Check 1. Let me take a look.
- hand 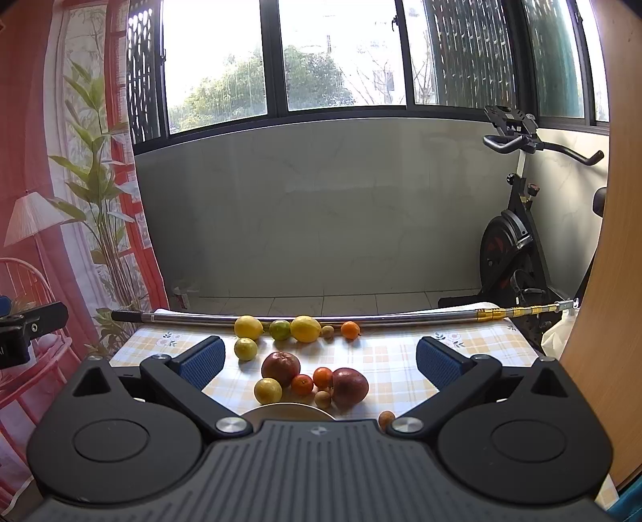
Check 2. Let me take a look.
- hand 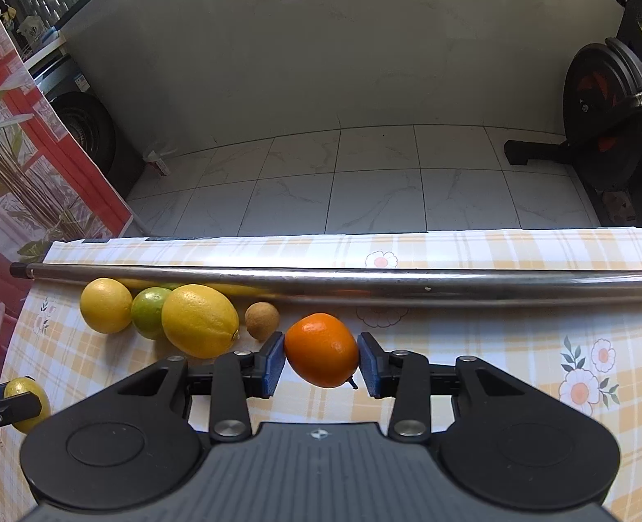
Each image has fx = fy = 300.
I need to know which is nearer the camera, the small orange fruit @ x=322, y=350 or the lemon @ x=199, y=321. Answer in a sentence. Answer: The small orange fruit is nearer the lens.
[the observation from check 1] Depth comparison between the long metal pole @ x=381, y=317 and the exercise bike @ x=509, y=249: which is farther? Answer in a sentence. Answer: The exercise bike, it's more distant.
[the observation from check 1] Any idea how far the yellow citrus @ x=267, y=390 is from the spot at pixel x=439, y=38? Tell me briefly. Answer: Somewhere around 1923 millimetres.
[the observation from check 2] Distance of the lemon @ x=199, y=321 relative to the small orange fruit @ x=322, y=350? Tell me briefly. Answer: Somewhere around 113 millimetres.
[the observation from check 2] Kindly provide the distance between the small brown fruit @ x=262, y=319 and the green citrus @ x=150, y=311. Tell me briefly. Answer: Around 99 millimetres, point to point.
